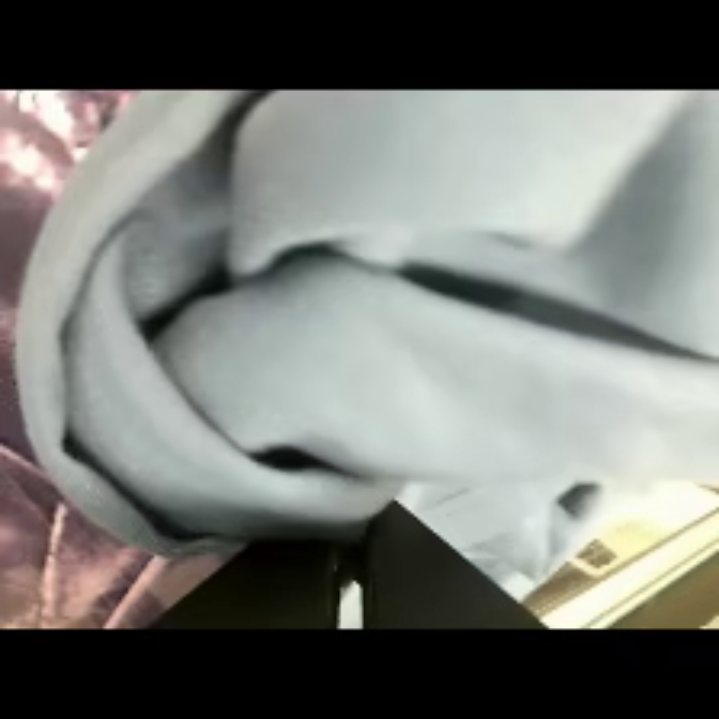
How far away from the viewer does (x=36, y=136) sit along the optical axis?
0.469 ft

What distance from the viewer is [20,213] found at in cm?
14.5

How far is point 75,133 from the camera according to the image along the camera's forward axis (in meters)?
0.15

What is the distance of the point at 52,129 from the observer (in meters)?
0.14

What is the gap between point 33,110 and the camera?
141 millimetres
